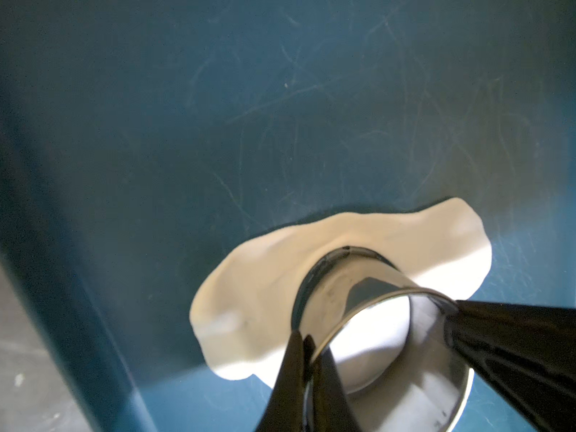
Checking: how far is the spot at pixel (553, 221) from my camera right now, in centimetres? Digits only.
14.1

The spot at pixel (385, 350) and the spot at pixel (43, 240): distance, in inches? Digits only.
6.4

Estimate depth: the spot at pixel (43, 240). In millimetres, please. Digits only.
101

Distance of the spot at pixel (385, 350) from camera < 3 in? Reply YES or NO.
NO

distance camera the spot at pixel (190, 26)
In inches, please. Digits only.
3.7

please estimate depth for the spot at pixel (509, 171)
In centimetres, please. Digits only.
13.0

